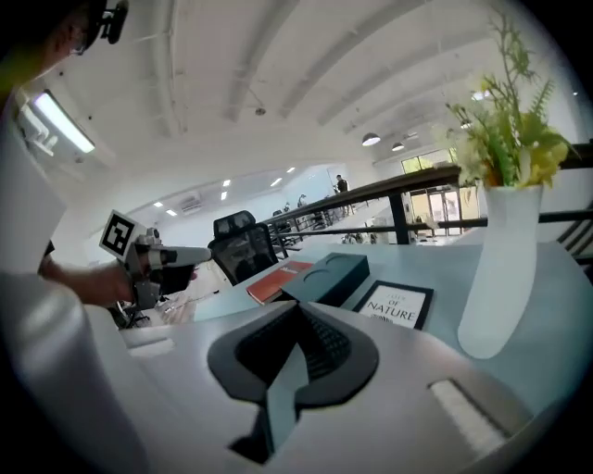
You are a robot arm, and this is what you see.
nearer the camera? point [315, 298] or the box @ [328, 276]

Closer: point [315, 298]

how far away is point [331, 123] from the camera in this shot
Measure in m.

About 4.009 m.

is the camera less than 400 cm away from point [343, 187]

nope

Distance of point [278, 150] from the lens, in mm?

It's roughly 3372 mm from the lens.

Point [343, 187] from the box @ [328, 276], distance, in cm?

499.0 cm

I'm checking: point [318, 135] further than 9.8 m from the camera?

nope

